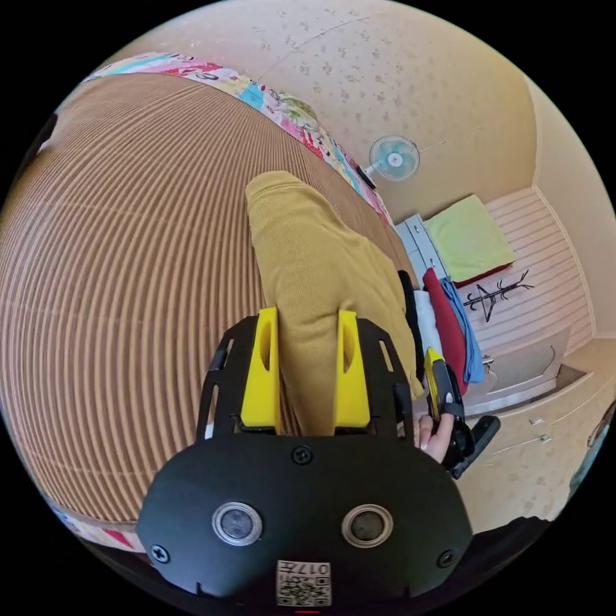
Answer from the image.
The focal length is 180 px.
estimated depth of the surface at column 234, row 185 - 214 mm.
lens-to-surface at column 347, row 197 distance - 620 mm.
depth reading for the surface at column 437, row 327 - 511 mm.
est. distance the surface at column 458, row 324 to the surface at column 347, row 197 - 616 mm.
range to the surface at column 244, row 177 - 235 mm.
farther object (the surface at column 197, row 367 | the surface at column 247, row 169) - The surface at column 247, row 169.
